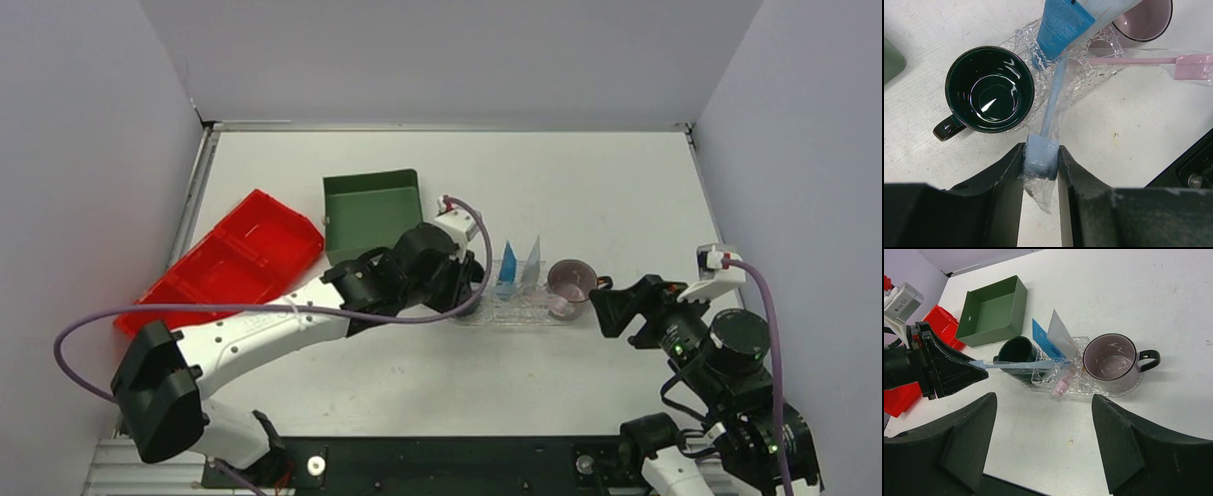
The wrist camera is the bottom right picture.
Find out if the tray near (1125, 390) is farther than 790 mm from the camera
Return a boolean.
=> False
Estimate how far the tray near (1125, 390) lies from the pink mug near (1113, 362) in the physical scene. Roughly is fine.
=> Around 61 mm
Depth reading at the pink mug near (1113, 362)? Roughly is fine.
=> Around 410 mm
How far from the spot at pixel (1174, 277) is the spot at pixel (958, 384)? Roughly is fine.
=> Around 489 mm
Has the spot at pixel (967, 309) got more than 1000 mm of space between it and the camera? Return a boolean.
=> False
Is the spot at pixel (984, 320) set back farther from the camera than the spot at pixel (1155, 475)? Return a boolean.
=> True
